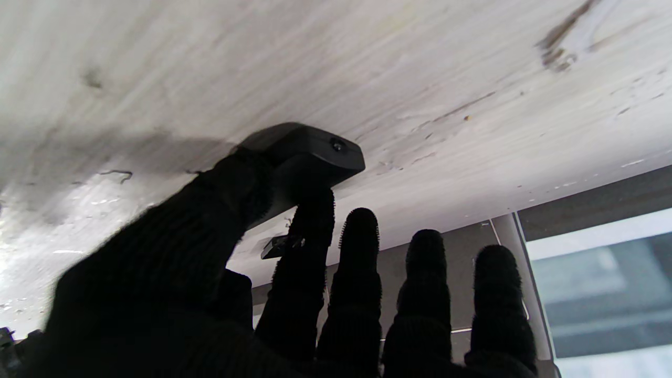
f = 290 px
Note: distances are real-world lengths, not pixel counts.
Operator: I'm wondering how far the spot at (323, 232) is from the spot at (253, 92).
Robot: 74 millimetres
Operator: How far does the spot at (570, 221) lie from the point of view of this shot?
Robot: 399 millimetres
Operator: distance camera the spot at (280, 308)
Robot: 118 millimetres
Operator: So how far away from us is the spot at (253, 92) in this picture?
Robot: 80 millimetres
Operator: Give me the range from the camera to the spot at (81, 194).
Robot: 109 millimetres
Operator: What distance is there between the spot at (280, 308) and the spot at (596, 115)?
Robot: 183 millimetres
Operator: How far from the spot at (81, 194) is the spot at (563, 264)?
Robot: 517 millimetres
